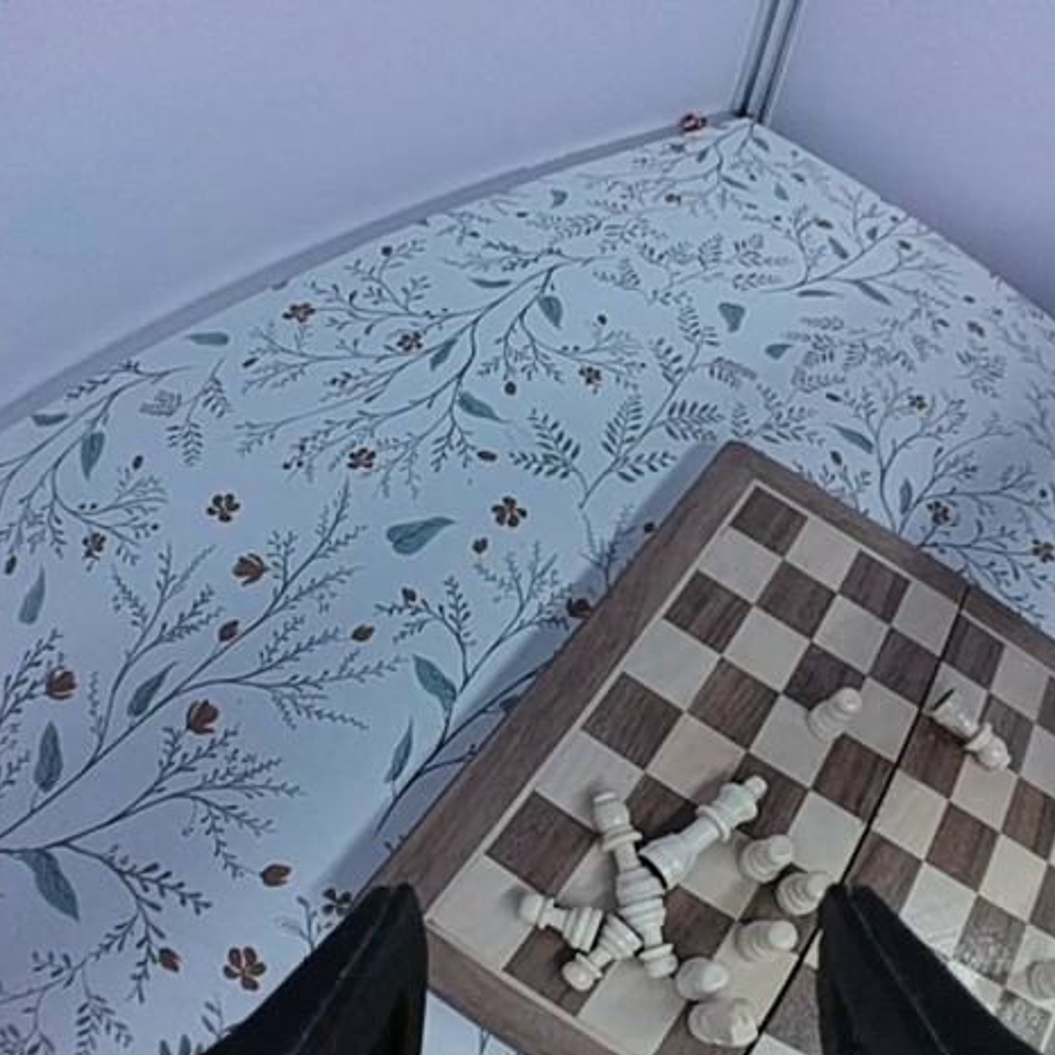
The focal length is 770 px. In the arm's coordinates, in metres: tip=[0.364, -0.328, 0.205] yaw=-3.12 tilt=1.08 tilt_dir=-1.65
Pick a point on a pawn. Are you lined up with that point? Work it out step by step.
Pawn: pixel (840, 709)
Where the gripper would land if lowered vertically: (531, 979)
Offset right in the image ≈ 0.113 m
Offset up in the image ≈ 0.100 m
Image right, in the arm's axes = (cos(yaw), sin(yaw)) = (cos(-3.12), sin(-3.12)) = (-1.000, -0.022)
Image up, in the arm's axes = (-sin(yaw), cos(yaw)) = (0.022, -1.000)
Move = offset right · image right + offset up · image up = 0.113 · (-1.000, -0.022) + 0.100 · (0.022, -1.000) = (-0.111, -0.102) m
New position = tip + move = (0.364, -0.328) + (-0.111, -0.102) = (0.253, -0.430) m
Length of the move = √((-0.111)² + (-0.102)²) = 0.151 m
Lined up (within 0.02 m)? 0.151 ≥ 0.02, so no
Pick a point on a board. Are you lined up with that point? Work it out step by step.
Board: pixel (770, 600)
Where the gripper would land if lowered vertically: (531, 979)
Offset right in the image ≈ 0.097 m
Offset up in the image ≈ 0.160 m
Image right, in the arm's axes = (cos(yaw), sin(yaw)) = (cos(-3.12), sin(-3.12)) = (-1.000, -0.022)
Image up, in the arm's axes = (-sin(yaw), cos(yaw)) = (0.022, -1.000)
Move = offset right · image right + offset up · image up = 0.097 · (-1.000, -0.022) + 0.160 · (0.022, -1.000) = (-0.093, -0.162) m
New position = tip + move = (0.364, -0.328) + (-0.093, -0.162) = (0.271, -0.490) m
Length of the move = √((-0.093)² + (-0.162)²) = 0.187 m
Lined up (within 0.02 m)? 0.187 ≥ 0.02, so no
